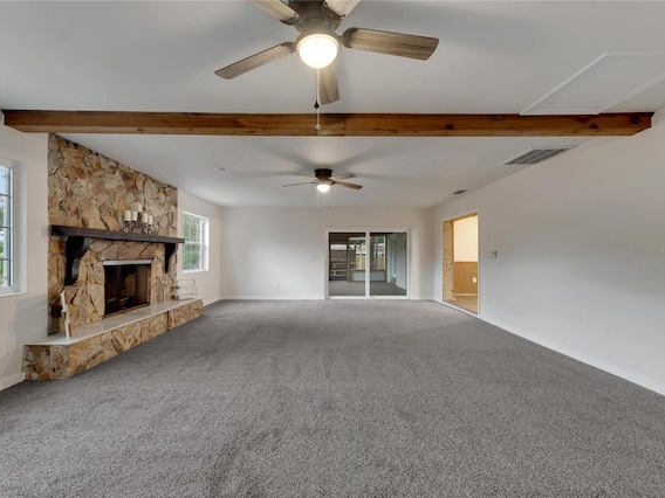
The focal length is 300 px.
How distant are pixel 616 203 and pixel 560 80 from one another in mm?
1670

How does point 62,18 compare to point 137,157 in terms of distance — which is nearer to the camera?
point 62,18

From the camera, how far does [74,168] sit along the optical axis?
3.42 meters

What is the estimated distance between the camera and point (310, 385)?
8.96 feet

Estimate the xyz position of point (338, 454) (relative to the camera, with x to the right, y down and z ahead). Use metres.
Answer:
(0.04, 1.24, 1.81)

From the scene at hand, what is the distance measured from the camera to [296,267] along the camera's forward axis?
7891mm

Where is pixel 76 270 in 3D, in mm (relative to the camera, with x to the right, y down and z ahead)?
(-2932, 248, 3358)

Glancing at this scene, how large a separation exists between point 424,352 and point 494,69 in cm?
296

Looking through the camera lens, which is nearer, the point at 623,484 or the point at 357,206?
the point at 623,484

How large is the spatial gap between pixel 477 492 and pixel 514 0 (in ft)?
8.28

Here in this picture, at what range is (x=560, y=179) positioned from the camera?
3.79 metres

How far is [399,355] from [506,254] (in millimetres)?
2712

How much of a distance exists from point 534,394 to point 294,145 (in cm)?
337

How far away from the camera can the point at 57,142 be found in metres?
3.19

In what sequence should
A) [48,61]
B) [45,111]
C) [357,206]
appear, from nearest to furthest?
[48,61] < [45,111] < [357,206]

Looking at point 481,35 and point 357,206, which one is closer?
point 481,35

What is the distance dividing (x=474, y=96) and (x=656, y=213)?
1.99m

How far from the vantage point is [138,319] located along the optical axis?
154 inches

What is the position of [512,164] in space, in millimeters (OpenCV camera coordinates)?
(2468, -1169, 4171)

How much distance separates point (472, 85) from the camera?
234 centimetres

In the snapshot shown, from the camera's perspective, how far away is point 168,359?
337 cm

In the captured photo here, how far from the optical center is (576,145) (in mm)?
3512

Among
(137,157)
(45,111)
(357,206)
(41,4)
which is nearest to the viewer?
(41,4)
